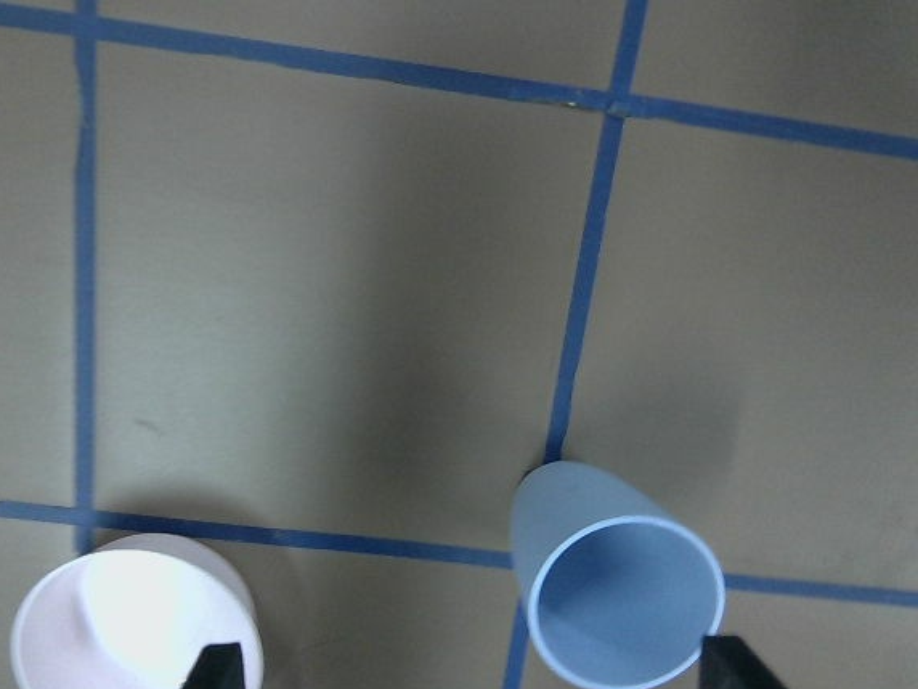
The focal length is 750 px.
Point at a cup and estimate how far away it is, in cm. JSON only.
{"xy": [623, 590], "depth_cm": 37.8}
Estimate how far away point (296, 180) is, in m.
0.362
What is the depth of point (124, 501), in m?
0.405
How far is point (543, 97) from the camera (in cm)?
35.3
